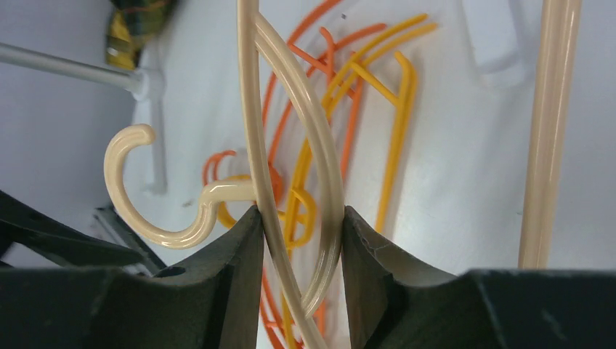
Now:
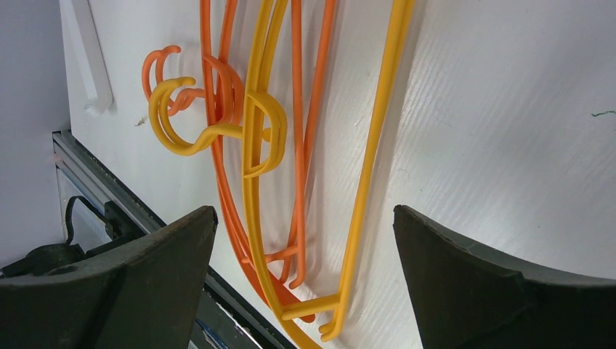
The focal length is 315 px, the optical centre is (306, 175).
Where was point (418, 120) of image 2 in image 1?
[410, 212]
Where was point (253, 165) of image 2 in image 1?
[290, 240]
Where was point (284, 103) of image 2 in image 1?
[315, 199]
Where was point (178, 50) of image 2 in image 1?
[234, 154]
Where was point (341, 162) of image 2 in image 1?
hidden
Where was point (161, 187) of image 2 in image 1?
hidden
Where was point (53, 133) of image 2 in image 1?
[96, 209]
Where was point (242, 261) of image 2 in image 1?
[267, 325]
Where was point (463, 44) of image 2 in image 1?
[435, 166]
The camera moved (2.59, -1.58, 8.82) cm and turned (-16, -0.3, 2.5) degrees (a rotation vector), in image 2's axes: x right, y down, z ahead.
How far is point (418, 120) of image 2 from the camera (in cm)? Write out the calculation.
Same point in image 1: (410, 212)
Lens distortion: small
With the camera's turn undone = (410, 212) rotated by (16, 0.3, -2.5) degrees = (412, 119)
Disparity in x = 412 − 418 = -6 px, too small to triangulate
Depth by eye ≈ 19.8 cm
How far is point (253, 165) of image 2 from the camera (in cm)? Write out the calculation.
Same point in image 1: (290, 240)
Lens distortion: small
With the camera's turn undone = (290, 240) rotated by (16, 0.3, -2.5) degrees = (293, 152)
Disparity in x = 293 − 253 = 40 px
Pixels from centre = 293 − 306 = -13 px
Depth = (focal length × move right − pixels from centre × move ahead) / disparity = (315 × 2.59 − (-13) × 8.82) / 40 = (815.85 − (-114.66)) / 40 = 930.51 / 40 = 23.3 cm
